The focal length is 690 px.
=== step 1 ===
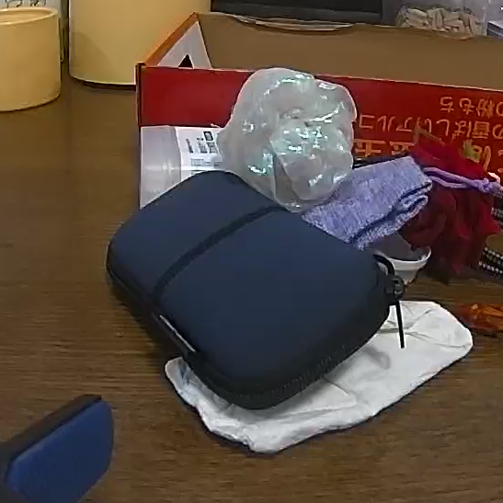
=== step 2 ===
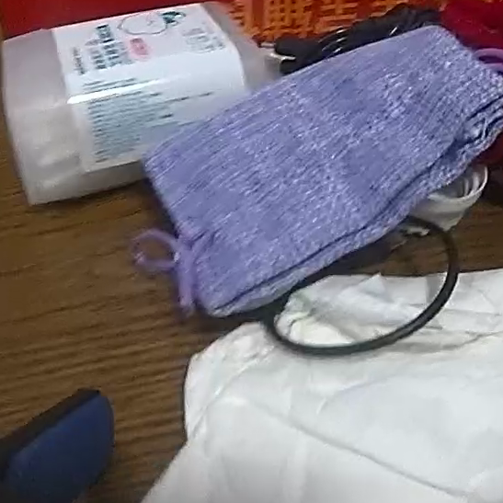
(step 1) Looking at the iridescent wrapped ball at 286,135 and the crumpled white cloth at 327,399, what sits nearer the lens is the crumpled white cloth.
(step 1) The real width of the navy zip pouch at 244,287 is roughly 64 mm.
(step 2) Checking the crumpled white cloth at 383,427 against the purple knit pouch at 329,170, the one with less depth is the crumpled white cloth.
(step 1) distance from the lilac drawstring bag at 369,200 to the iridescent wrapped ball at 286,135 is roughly 42 mm
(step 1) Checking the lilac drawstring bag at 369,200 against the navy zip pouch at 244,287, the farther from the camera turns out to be the lilac drawstring bag.
